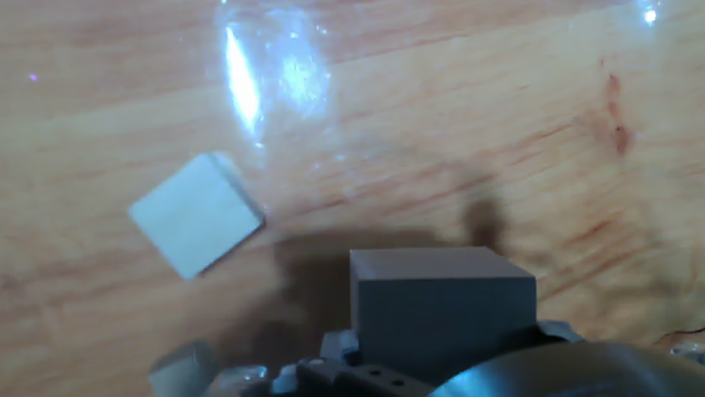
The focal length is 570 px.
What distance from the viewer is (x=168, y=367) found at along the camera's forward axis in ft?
1.037

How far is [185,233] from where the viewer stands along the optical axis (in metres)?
0.293

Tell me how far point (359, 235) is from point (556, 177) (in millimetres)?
132

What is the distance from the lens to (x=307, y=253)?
350 mm

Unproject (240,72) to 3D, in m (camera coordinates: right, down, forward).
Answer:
(-0.067, -0.075, 0.337)

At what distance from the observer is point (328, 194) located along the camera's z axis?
349 millimetres

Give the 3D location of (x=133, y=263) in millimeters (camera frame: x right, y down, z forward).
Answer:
(-131, 39, 338)

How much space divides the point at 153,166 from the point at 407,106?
157mm

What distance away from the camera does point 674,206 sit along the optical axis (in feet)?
1.242

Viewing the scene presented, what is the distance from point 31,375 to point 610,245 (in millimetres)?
369

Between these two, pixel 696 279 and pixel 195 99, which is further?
pixel 696 279

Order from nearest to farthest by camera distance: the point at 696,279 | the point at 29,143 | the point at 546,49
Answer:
the point at 29,143, the point at 546,49, the point at 696,279

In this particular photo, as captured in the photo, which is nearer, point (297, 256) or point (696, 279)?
point (297, 256)

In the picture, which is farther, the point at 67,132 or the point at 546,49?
the point at 546,49

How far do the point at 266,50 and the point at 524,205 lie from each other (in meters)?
0.187

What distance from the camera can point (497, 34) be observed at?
0.354 meters

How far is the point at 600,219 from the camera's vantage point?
373 mm

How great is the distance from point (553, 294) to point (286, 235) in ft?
0.584

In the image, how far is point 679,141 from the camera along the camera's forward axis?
37.5 centimetres

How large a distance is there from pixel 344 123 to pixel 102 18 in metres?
0.151

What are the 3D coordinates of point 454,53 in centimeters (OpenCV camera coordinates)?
(6.3, -8.9, 35.2)

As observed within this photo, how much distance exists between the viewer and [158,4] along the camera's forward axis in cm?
32.9

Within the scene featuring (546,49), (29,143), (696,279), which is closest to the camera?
(29,143)
